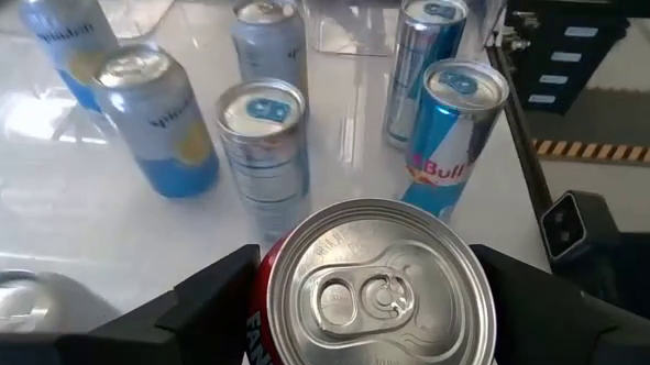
Give the straight-line distance between the tall silver can located at (270, 26) and the tool tip. No need to be exact.
Answer:
~247 millimetres.
Would lining up on the silver-topped can located at (262, 106) mean heading right? True or false?
Answer:
False.
Before approaching the blue can located at (464, 92), how far must I move horizontally and vertically to be lined up? No need to be exact.
Answer:
Right 68 millimetres, up 43 millimetres.
Along the approach axis only, how far from the fingertips to the silver-topped can located at (262, 106)? No need to be exact.
Answer:
~118 millimetres.
